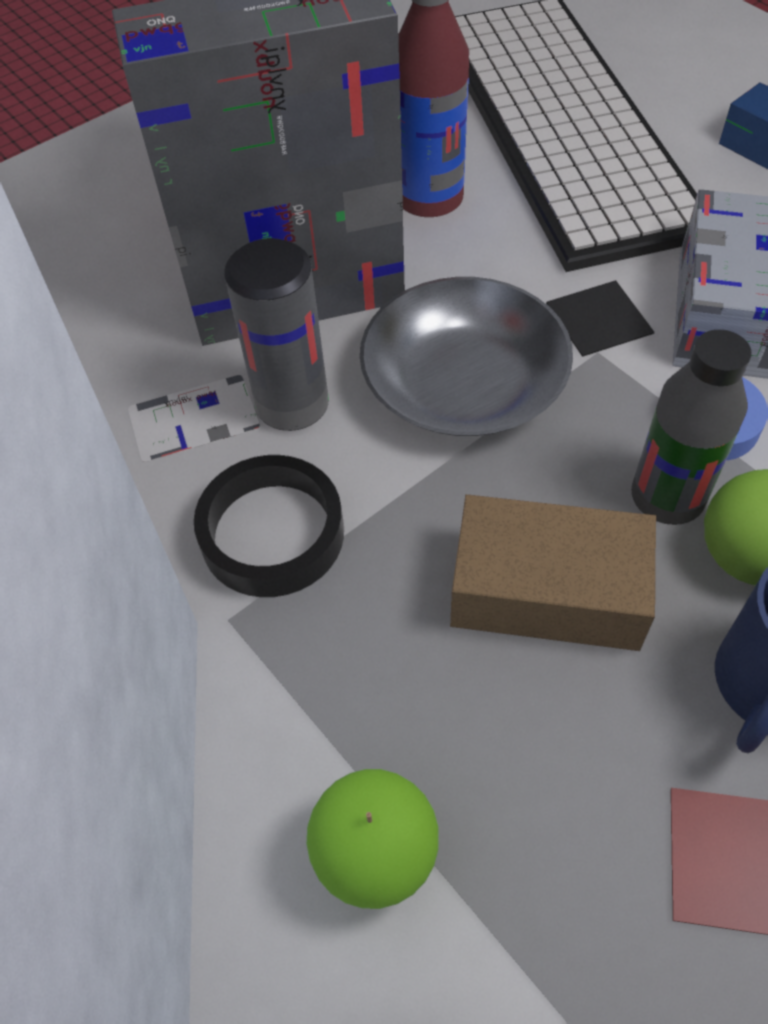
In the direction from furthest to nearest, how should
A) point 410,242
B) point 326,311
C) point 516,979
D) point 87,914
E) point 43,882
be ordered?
point 410,242 → point 326,311 → point 516,979 → point 87,914 → point 43,882

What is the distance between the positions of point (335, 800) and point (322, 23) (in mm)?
430

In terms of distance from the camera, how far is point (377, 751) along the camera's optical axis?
1.788 ft

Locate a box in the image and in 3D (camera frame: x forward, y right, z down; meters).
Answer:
[273,140], at (0.596, -0.069, -0.232)

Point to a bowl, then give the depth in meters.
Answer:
[466, 356], 0.702 meters

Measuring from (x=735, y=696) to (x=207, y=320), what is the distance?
442 mm

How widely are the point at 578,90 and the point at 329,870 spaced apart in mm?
706

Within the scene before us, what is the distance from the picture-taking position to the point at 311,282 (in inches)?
22.97

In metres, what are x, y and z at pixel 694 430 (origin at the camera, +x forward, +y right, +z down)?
(0.541, 0.176, -0.046)

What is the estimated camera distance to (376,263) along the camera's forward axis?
0.701 m

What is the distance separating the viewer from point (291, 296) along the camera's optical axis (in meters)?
0.570

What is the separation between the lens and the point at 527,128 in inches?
32.57

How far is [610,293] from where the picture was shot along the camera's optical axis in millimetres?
735

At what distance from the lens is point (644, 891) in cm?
49.8

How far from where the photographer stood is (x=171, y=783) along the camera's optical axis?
19.07 inches

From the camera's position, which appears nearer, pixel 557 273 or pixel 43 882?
pixel 43 882

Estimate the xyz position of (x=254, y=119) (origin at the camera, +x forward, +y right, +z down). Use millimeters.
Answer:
(581, -79, -239)

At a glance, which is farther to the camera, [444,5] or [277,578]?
[444,5]

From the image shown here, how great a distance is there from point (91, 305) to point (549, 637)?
44.5 centimetres
